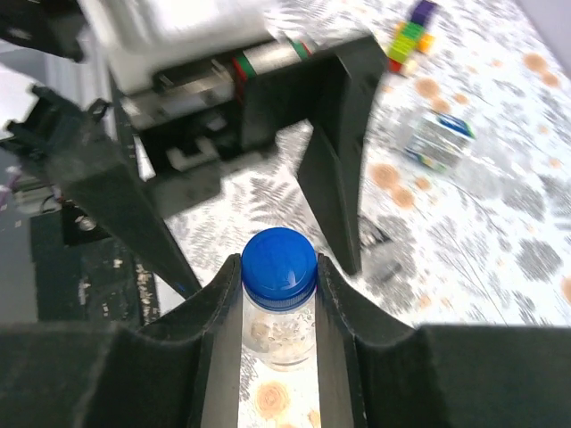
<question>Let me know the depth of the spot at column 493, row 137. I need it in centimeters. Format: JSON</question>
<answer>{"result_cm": 53.1}</answer>
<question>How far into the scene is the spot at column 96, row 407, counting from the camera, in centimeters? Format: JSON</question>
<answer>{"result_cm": 3.5}</answer>
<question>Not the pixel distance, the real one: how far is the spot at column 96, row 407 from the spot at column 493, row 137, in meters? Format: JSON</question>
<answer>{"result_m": 0.616}</answer>
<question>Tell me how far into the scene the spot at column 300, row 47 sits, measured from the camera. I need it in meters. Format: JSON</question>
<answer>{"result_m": 0.135}</answer>
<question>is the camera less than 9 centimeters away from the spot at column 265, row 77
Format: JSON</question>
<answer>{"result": false}</answer>
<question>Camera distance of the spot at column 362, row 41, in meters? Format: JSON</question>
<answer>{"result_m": 0.141}</answer>
